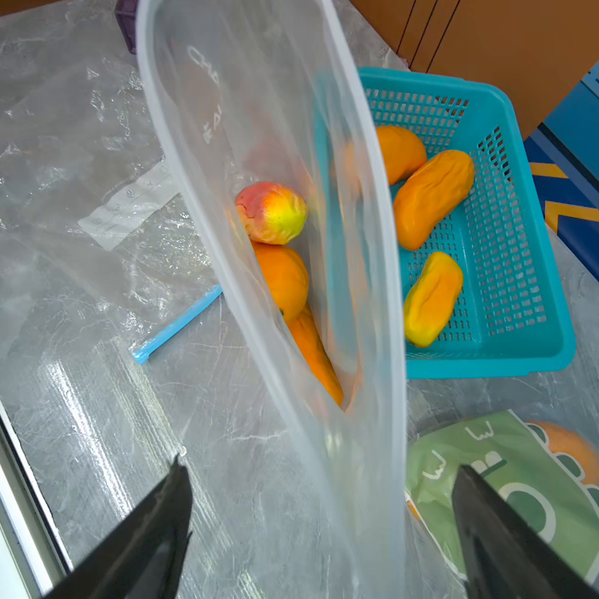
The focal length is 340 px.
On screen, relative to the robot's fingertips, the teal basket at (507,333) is higher.
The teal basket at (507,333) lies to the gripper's right.
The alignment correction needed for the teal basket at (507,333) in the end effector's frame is 8.7 in to the right and 5.3 in down.
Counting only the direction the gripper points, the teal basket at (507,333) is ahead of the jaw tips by 11.1 in.
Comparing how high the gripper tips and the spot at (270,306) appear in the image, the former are lower.
